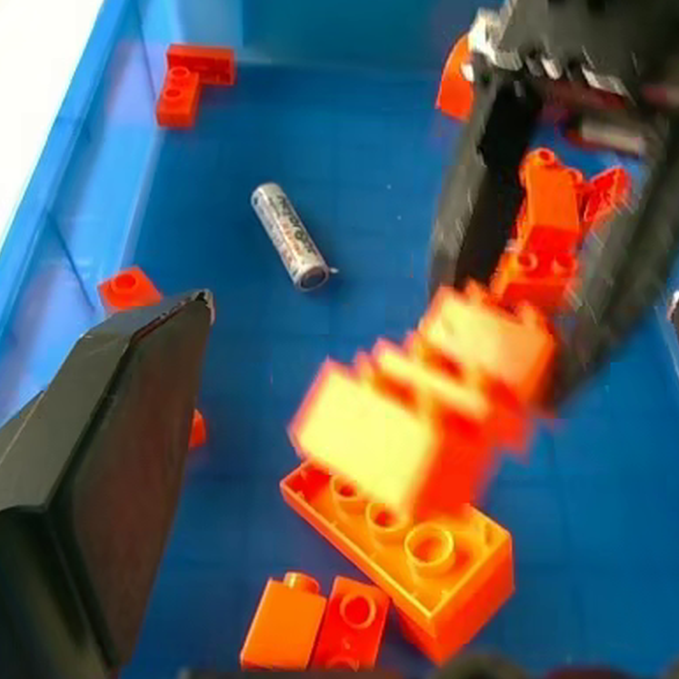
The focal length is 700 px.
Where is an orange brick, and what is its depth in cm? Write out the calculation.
Position in the image: (282, 637)
Endpoints: (256, 616), (317, 634)
Size in the image = sqrt((317 - 256)^2 + (634 - 616)^2) = 64 px
Actual size: about 1.5 cm
Distance = focal length * actual size / size in the image = 700 * 1.5 / 64 = 16.4 cm
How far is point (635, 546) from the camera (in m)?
0.217
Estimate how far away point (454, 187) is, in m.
0.172
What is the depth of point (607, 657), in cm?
19.7
